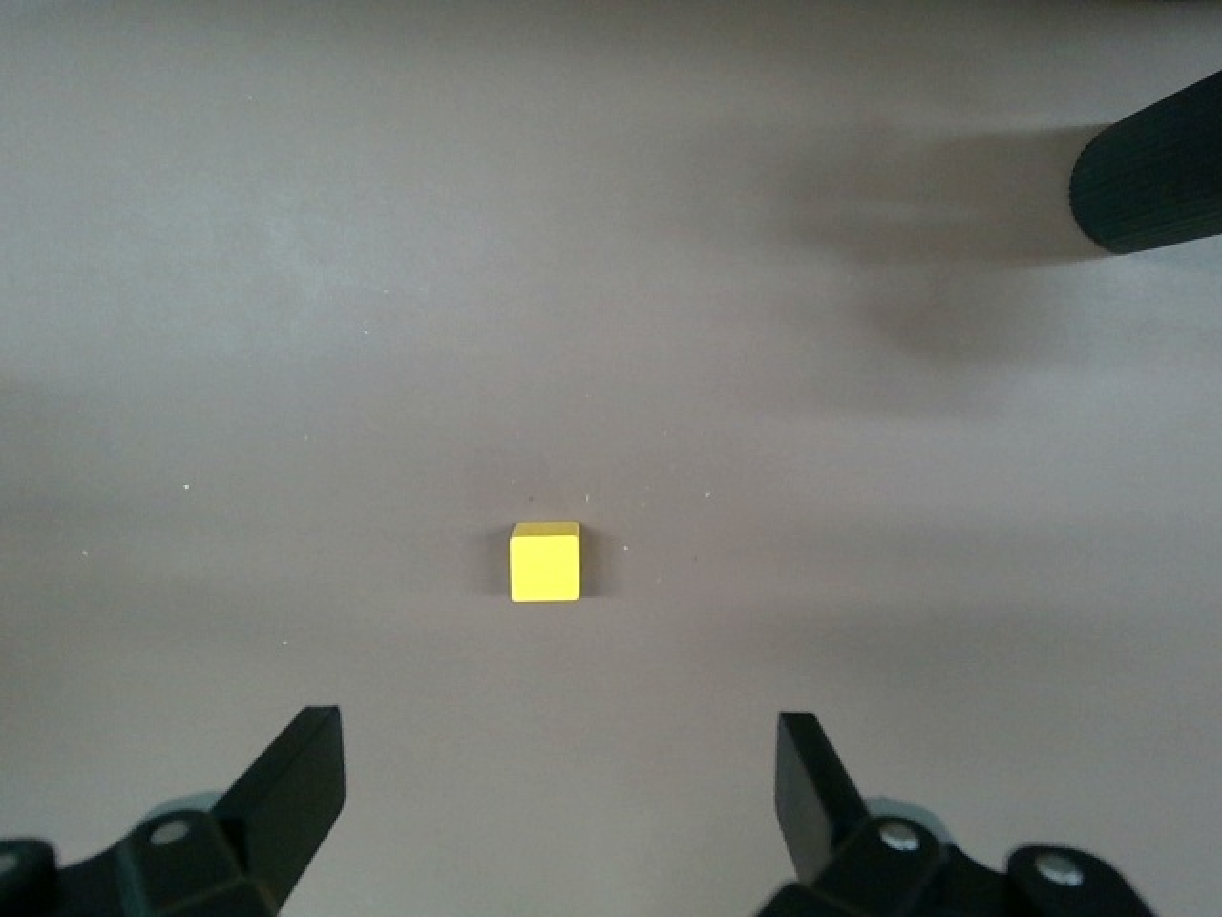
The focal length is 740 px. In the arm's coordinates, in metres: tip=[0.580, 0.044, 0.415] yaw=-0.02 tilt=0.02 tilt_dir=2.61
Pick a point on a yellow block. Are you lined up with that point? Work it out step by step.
Yellow block: pixel (545, 549)
Going straight down, the gripper lands at: (608, 481)
Gap right in the picture ≈ -0.045 m
Gap up in the picture ≈ -0.042 m
Picture right, in the arm's axes = (cos(yaw), sin(yaw)) = (cos(-0.02), sin(-0.02)) = (1.000, -0.020)
Picture up, in the arm's axes = (-sin(yaw), cos(yaw)) = (0.020, 1.000)
Move = gap right × picture right + gap up × picture up = -0.045 × (1.000, -0.020) + (-0.042) × (0.020, 1.000) = (-0.046, -0.041) m
New position = tip + move = (0.580, 0.044) + (-0.046, -0.041) = (0.534, 0.003) m
Length of the move = √((-0.046)² + (-0.041)²) = 0.062 m
Lined up (within 0.02 m)? 0.062 ≥ 0.02, so no
